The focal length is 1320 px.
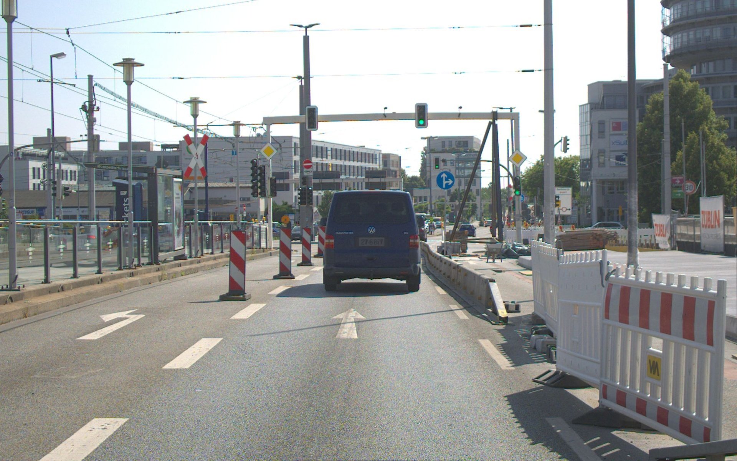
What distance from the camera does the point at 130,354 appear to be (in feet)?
45.5

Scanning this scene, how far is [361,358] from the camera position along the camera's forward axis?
13484 mm

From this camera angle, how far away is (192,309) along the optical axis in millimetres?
20141

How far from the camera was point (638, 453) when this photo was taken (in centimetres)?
839

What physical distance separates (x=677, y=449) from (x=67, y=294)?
1418cm

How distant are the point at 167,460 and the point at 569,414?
335 cm

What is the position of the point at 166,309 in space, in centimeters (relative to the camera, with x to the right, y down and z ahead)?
(-304, 127, 2006)

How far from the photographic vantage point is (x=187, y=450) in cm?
831

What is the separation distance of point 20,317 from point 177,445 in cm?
976

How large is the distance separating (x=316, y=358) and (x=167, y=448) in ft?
17.5

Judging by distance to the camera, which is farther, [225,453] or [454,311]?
[454,311]

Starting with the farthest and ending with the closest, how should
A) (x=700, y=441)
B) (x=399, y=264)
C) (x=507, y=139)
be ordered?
(x=507, y=139)
(x=399, y=264)
(x=700, y=441)

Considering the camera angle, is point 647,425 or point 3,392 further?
point 3,392

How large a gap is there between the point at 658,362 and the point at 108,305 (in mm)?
13929

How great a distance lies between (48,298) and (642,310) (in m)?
13.1

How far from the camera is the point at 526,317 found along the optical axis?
62.4 feet

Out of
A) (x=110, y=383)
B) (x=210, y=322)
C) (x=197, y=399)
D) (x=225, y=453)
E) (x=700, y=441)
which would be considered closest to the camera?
(x=700, y=441)

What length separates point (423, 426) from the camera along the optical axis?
9242mm

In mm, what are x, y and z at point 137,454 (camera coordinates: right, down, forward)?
(-1426, 1417, 8224)

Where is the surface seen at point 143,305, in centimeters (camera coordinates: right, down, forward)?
(-354, 126, 2092)

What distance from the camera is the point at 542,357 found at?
13.7 meters

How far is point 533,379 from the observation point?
11829 millimetres

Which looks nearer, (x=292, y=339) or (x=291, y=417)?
(x=291, y=417)
